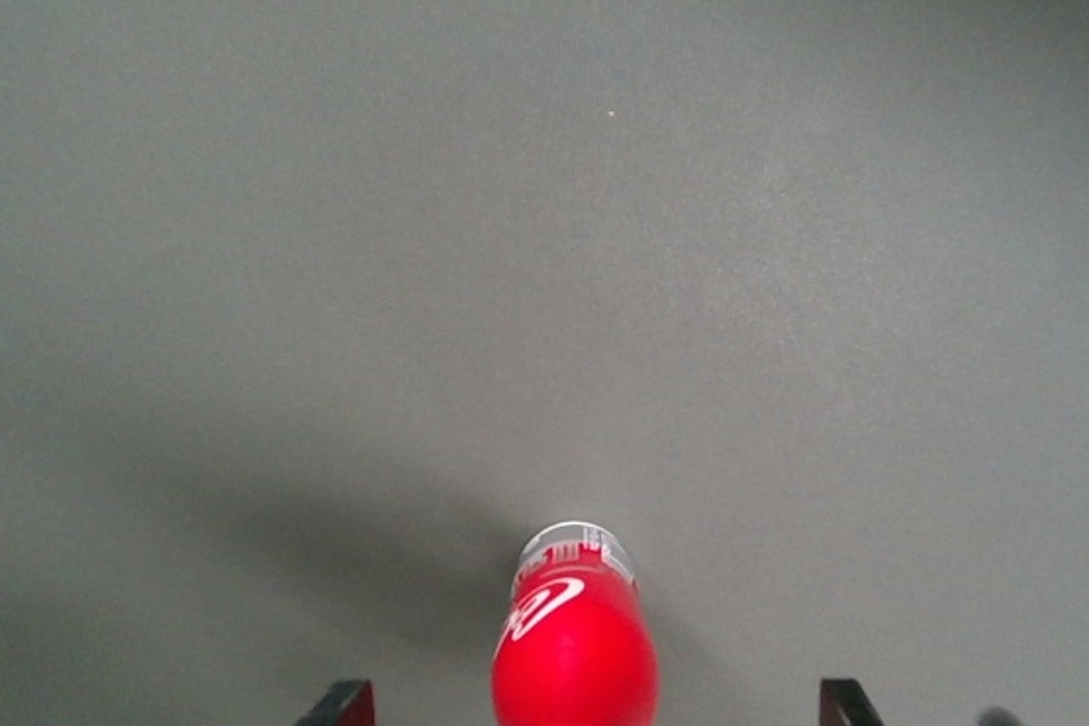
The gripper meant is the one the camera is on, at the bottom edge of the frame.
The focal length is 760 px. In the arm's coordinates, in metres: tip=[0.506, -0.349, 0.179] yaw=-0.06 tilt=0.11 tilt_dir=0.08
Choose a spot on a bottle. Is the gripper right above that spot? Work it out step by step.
Bottle: at (572, 670)
Going straight down, the gripper lands at: (577, 586)
Offset right in the image ≈ -0.003 m
Offset up in the image ≈ -0.013 m
Image right, in the arm's axes = (cos(yaw), sin(yaw)) = (cos(-0.06), sin(-0.06)) = (0.998, -0.060)
Image up, in the arm's axes = (-sin(yaw), cos(yaw)) = (0.060, 0.998)
Move = offset right × image right + offset up × image up = -0.003 × (0.998, -0.060) + (-0.013) × (0.060, 0.998) = (-0.004, -0.013) m
New position = tip + move = (0.506, -0.349) + (-0.004, -0.013) = (0.502, -0.362) m
Distance to move = √((-0.004)² + (-0.013)²) = 0.014 m
Lined up (within 0.02 m)? 0.014 < 0.02, so yes
